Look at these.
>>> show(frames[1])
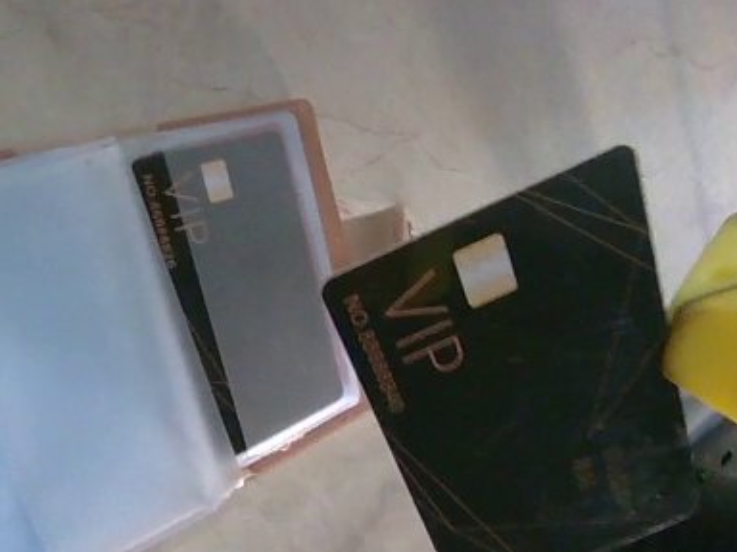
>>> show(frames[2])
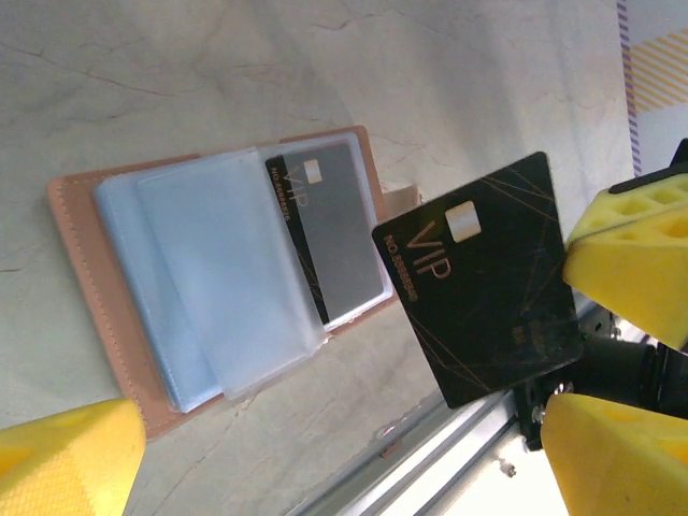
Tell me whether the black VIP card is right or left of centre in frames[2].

Right

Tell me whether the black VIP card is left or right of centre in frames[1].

Right

